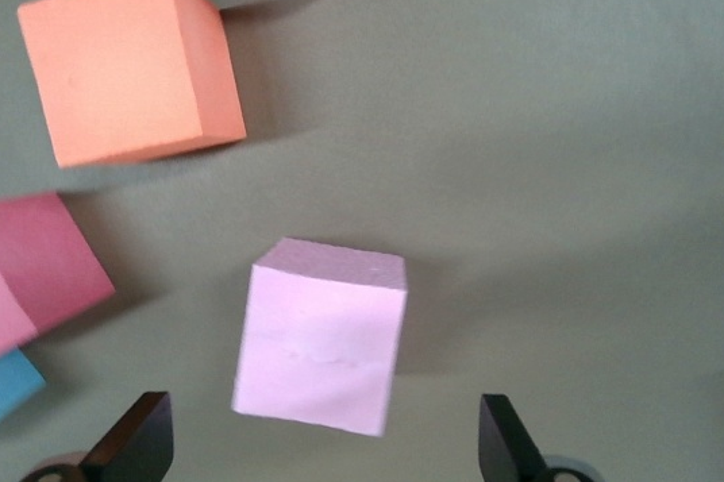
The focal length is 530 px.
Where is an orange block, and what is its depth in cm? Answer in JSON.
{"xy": [130, 57], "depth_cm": 19.3}
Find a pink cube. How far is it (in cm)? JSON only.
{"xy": [10, 266], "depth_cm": 21.5}
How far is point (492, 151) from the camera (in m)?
0.248
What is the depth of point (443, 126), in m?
0.248
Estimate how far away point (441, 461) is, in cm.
27.4
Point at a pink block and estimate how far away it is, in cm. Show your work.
Pixel: (324, 311)
Opposite edges: (245, 323), (395, 347)
Size in pixels = √((395 - 245)² + (347 - 323)²) = 152 px
Actual size ≈ 6.0 cm
Distance from the camera = focal length × actual size / size in pixels = 530 × 6.0 / 152 = 20.9 cm
